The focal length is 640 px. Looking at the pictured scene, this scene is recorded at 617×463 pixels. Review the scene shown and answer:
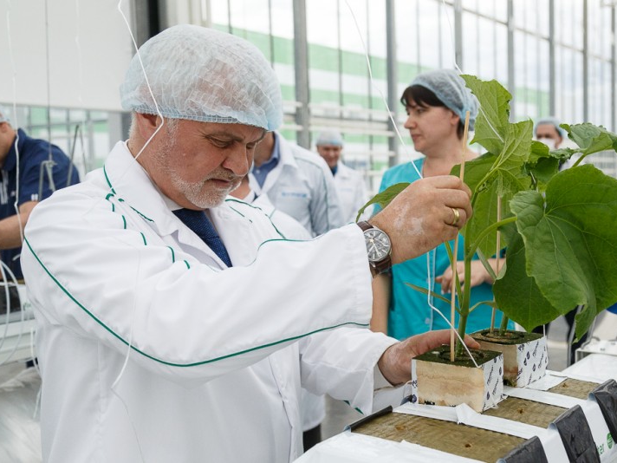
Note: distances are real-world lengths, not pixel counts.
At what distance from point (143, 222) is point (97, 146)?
337 centimetres

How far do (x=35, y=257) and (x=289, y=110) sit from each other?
495 centimetres

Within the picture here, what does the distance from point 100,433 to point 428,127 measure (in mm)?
1406

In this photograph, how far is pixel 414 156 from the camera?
22.1ft

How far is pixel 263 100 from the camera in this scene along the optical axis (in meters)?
1.04

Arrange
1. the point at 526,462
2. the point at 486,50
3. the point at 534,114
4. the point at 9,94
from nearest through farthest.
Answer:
1. the point at 526,462
2. the point at 9,94
3. the point at 486,50
4. the point at 534,114

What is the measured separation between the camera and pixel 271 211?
1856 millimetres

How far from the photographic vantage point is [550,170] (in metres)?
0.96

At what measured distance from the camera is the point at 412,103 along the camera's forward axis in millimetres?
2032

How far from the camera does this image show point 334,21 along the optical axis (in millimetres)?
6051

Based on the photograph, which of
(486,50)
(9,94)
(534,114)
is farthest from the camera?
(534,114)

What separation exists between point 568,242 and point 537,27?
893 cm

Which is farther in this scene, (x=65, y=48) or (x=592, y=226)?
(x=65, y=48)

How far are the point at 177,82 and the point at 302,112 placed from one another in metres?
4.79

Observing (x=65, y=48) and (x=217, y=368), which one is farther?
(x=65, y=48)

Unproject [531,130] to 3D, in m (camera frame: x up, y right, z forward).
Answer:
(0.14, 0.30, 0.86)

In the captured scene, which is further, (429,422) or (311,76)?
(311,76)

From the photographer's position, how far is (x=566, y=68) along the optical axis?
985cm

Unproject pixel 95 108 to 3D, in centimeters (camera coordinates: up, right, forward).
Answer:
(53, -91, 278)

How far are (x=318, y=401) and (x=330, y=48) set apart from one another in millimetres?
4696

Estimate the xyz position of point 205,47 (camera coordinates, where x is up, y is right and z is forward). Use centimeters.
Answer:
(28, -16, 100)

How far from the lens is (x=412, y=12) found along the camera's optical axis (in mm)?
6937

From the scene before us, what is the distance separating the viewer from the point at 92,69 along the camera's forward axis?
273 centimetres
